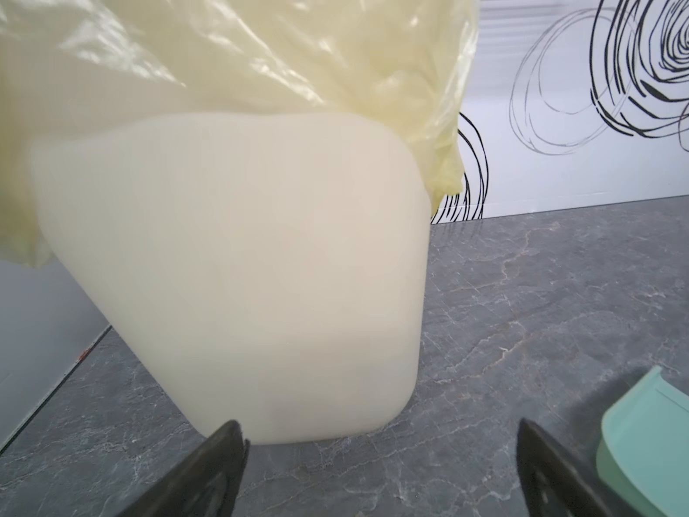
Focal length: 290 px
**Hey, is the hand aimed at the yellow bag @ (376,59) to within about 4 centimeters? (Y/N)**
N

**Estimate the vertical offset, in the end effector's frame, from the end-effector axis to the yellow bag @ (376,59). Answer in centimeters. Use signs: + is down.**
-10.1

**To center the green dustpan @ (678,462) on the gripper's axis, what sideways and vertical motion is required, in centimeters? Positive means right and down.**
20.0, 10.9

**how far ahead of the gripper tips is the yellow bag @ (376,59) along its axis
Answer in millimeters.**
49

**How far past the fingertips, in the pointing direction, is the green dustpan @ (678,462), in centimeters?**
5.5

